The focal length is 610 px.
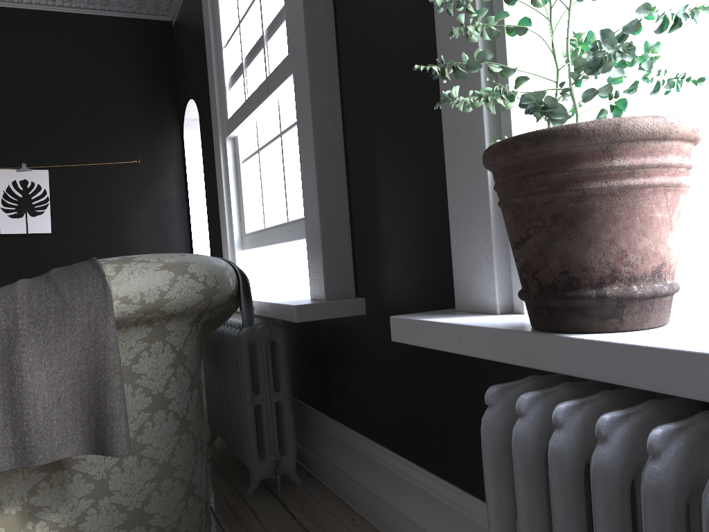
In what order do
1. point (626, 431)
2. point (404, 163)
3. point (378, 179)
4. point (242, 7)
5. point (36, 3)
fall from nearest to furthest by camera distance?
point (626, 431), point (404, 163), point (378, 179), point (242, 7), point (36, 3)

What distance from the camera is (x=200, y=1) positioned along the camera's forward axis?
4.77m

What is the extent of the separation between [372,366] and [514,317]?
3.75 ft

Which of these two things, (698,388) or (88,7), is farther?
(88,7)

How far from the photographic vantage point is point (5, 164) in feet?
17.8

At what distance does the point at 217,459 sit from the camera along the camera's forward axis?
137 inches

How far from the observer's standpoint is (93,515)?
6.32 feet

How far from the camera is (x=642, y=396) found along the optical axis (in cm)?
102

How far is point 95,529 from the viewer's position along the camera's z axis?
193cm

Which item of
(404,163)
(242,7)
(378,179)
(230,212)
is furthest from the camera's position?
(230,212)

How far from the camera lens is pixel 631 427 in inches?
34.6

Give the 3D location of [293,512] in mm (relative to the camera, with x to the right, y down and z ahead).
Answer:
(-264, 1010, 2643)

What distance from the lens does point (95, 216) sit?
5.71 m

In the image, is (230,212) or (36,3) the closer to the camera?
(230,212)

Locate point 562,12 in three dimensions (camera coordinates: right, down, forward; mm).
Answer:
(532, -680, 1568)

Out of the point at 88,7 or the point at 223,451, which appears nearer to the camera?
the point at 223,451

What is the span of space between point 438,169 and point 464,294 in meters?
0.49

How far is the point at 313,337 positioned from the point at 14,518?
152 cm

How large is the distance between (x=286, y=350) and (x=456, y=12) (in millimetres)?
1825

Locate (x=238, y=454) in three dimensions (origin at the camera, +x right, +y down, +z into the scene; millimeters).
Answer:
(-570, 864, 3018)

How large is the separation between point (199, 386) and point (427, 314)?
3.95 feet

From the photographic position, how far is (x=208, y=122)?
15.9 ft

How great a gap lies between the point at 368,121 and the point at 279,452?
5.44ft
